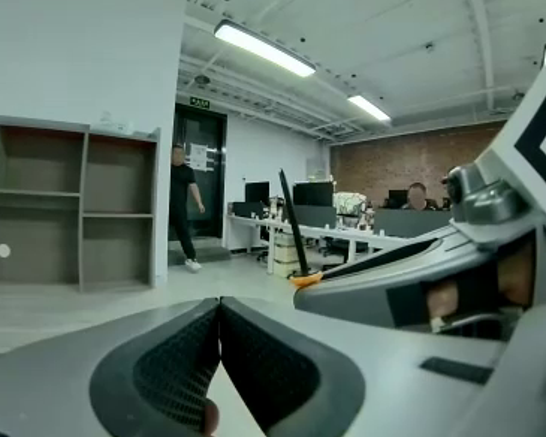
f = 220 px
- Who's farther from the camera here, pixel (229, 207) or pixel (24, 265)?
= pixel (229, 207)
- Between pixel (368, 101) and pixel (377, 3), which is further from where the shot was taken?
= pixel (368, 101)
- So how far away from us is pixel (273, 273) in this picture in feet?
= 11.1
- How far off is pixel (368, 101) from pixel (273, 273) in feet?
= 9.7
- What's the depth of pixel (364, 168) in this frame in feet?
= 17.6
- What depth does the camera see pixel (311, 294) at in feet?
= 0.4
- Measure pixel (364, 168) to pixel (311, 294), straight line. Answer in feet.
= 19.0
